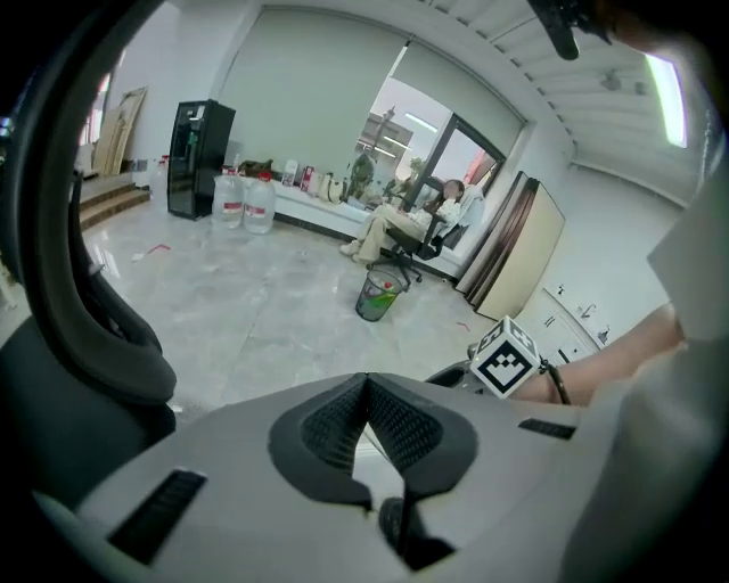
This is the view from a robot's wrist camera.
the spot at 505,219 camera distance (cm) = 182
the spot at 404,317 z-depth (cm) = 131
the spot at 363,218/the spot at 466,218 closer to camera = spot at 466,218
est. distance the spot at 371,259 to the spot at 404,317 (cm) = 67
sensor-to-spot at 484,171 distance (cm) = 184
